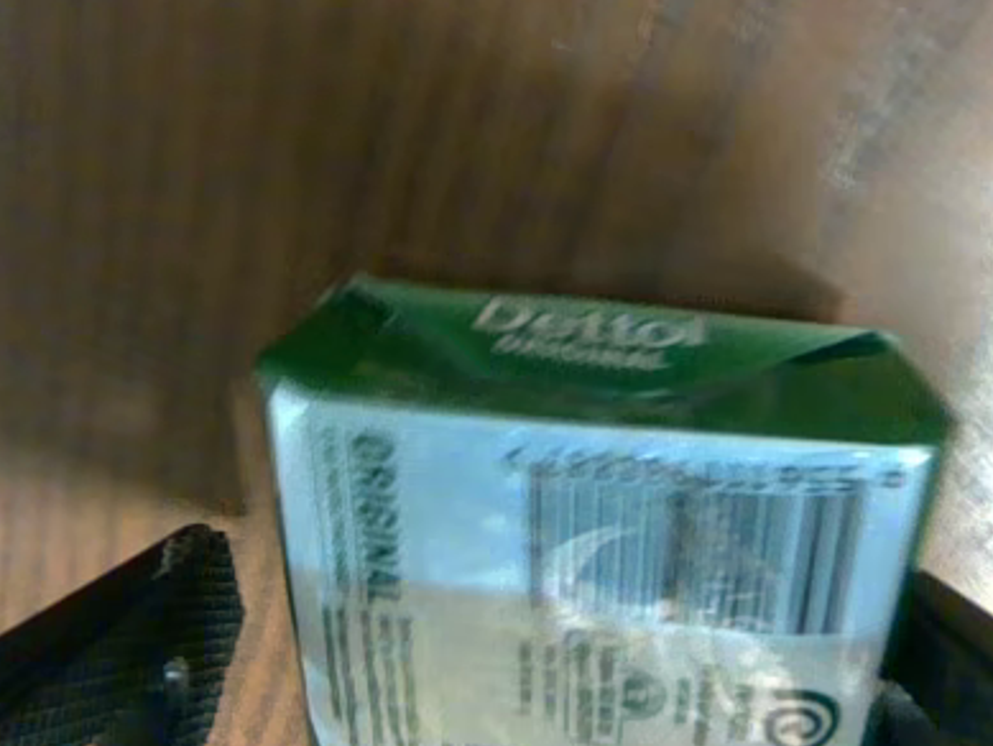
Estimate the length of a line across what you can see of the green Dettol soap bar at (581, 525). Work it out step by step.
True size ≈ 5.1 cm
Opposite edges: (283, 518), (916, 534)
Apparent size = √((916 − 283)² + (534 − 518)²) = 633 px
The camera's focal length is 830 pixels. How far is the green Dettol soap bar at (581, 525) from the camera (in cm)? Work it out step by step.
Depth = focal length × true size / apparent size = 830 × 5.1 / 633 = 6.7 cm
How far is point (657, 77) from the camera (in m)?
0.077
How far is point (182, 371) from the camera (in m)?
0.100
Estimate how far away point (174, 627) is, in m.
0.083
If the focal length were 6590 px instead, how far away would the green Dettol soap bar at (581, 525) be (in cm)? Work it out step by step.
Depth = focal length × true size / apparent size = 6590 × 5.1 / 633 = 53.1 cm
